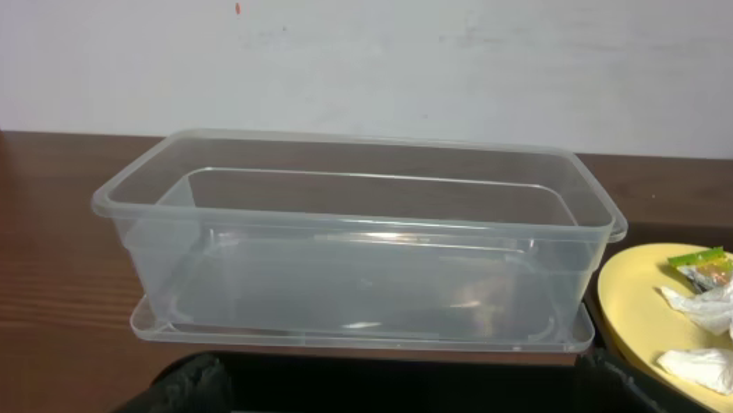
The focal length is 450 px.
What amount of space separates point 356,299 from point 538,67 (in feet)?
1.330

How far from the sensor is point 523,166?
0.356 metres

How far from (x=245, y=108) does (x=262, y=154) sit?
0.237m

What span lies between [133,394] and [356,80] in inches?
16.48

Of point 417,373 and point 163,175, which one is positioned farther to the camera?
point 163,175

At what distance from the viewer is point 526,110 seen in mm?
573

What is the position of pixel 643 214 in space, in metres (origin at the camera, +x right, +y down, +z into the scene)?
(0.293, 0.008, 0.458)

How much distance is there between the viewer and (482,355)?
0.300 meters

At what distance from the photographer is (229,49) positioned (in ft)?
1.855

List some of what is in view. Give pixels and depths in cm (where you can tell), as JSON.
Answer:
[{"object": "clear tub", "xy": [353, 243]}, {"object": "plate", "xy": [645, 311], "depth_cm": 32.7}]

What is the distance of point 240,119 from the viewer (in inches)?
24.15

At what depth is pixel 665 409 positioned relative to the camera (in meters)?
0.063

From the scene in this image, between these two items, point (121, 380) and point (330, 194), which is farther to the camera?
point (330, 194)

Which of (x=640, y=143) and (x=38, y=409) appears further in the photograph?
(x=640, y=143)

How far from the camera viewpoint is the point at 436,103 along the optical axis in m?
0.578

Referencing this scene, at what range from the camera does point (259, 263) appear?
28.1 cm

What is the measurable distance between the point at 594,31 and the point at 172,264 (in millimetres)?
514

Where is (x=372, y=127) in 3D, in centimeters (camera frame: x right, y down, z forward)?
(0.9, -10.4, 60.3)
